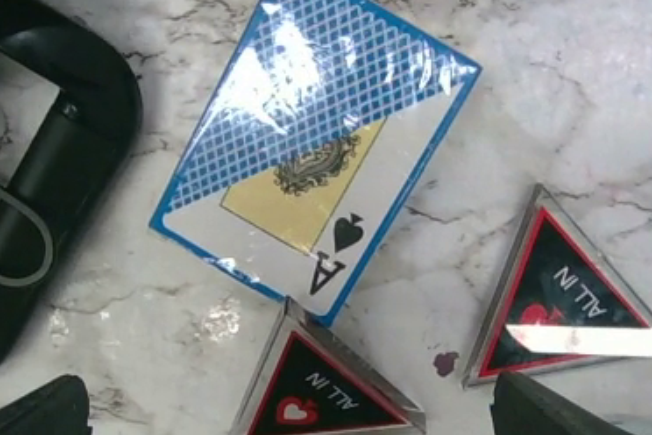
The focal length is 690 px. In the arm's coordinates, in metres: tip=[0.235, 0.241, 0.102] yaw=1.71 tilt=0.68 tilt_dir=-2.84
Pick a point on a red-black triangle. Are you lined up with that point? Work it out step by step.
Red-black triangle: at (314, 395)
Going straight down, the gripper lands at: (329, 323)
Error right in the image: about -0.006 m
Error up in the image: about -0.025 m
Image right, in the arm's axes = (cos(yaw), sin(yaw)) = (cos(1.71), sin(1.71)) = (-0.139, 0.990)
Image up, in the arm's axes = (-sin(yaw), cos(yaw)) = (-0.990, -0.139)
Move = error right * image right + error up * image up = -0.006 * (-0.139, 0.990) + (-0.025) * (-0.990, -0.139) = (0.026, -0.002) m
Target = tip + move = (0.235, 0.241) + (0.026, -0.002) = (0.261, 0.239) m
Length of the move = sqrt(0.026^2 + (-0.002)^2) = 0.026 m
Lined up (within 0.02 m)? 0.026 >= 0.02, so no
